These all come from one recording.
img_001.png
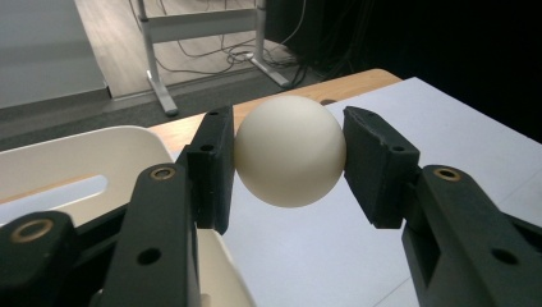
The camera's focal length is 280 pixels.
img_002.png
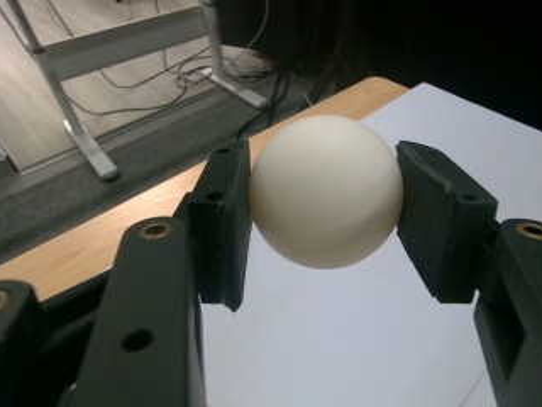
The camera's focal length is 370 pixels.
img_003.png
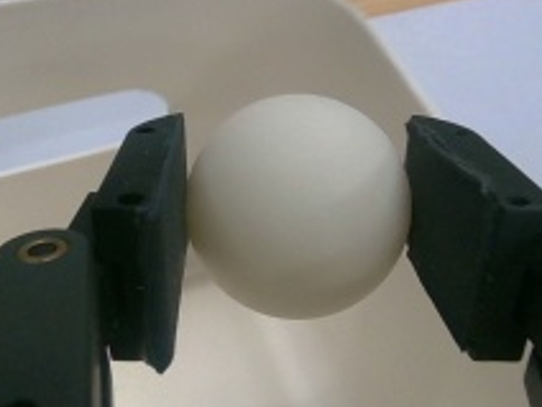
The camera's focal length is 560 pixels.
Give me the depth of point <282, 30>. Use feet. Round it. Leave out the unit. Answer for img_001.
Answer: 7
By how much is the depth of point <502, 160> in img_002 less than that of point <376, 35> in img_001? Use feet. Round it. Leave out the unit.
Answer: 4
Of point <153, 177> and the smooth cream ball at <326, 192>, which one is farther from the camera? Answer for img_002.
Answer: point <153, 177>
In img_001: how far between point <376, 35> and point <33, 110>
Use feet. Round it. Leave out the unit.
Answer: 6
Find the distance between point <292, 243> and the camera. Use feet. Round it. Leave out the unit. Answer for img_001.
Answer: 1
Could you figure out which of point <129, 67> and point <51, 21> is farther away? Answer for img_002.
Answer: point <51, 21>
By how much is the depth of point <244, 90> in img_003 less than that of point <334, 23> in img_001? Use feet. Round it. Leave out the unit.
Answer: 5
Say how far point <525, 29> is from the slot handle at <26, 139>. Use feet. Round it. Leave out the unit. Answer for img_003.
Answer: 1
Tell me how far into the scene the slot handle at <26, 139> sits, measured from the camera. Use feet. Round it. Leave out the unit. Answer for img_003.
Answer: 1
